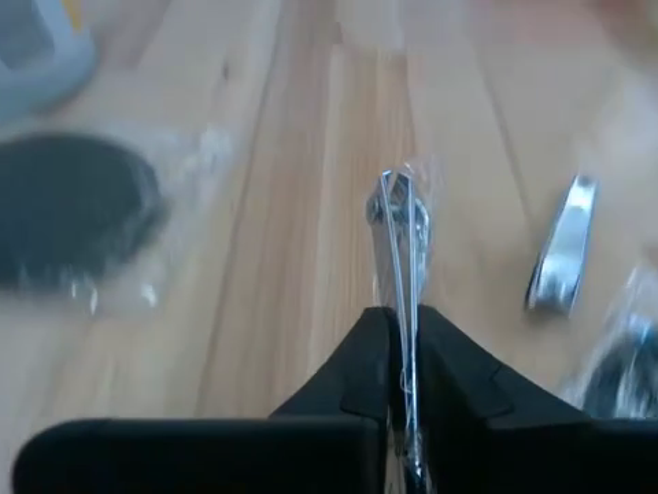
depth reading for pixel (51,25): 221 mm
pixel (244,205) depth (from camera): 190 mm
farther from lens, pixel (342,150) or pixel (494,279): pixel (342,150)
